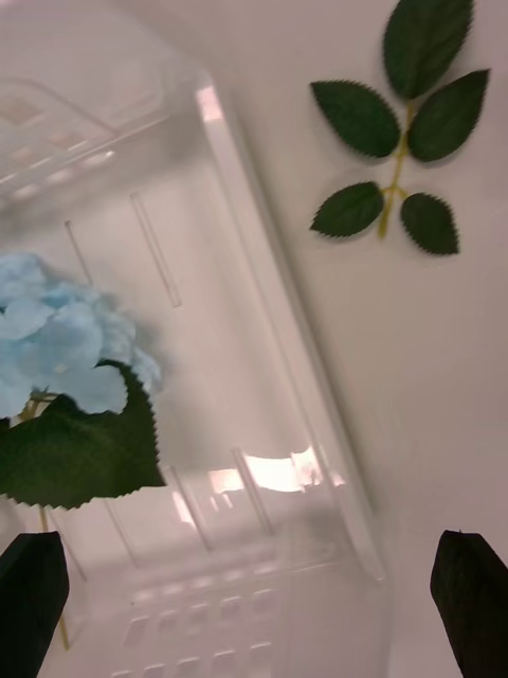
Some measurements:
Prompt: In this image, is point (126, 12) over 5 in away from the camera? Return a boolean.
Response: True

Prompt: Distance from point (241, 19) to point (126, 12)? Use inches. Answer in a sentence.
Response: Between point (126, 12) and point (241, 19), the distance is 2.7 in.

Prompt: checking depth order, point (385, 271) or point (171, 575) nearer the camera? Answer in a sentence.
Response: In this photo, of point (385, 271) and point (171, 575), the one closer to the camera is point (385, 271).

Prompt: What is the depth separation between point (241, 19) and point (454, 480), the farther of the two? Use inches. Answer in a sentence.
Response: From the camera, point (454, 480) is more distant than point (241, 19) by 2.0 in.

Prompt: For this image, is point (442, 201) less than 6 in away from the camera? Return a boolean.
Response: False

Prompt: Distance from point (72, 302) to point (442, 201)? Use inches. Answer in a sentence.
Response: The real-world distance between point (442, 201) and point (72, 302) is approximately 9.1 in.

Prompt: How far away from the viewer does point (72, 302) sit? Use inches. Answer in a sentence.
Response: The camera is separated from point (72, 302) by 10.0 in.

